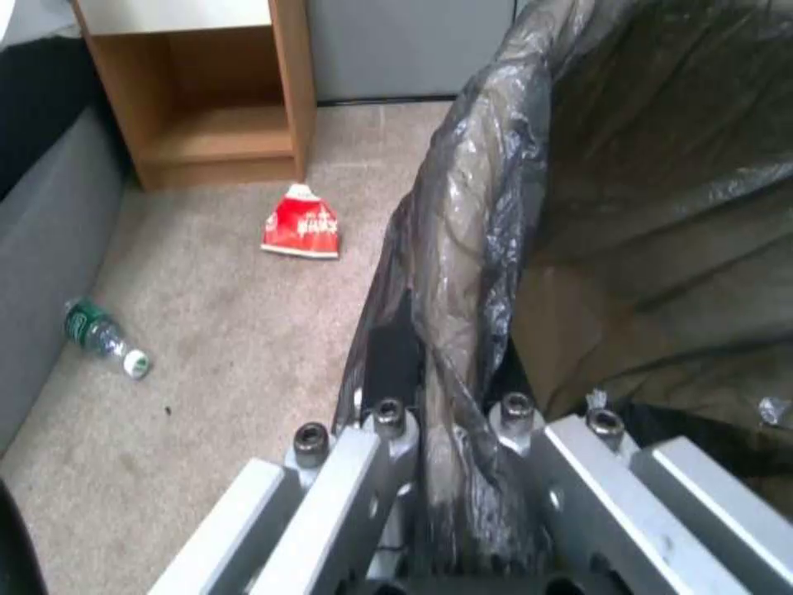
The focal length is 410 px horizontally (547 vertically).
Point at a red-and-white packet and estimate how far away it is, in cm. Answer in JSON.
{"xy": [301, 228], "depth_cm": 85.1}
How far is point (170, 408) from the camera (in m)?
0.649
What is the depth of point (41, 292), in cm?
65.2
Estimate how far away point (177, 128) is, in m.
1.046
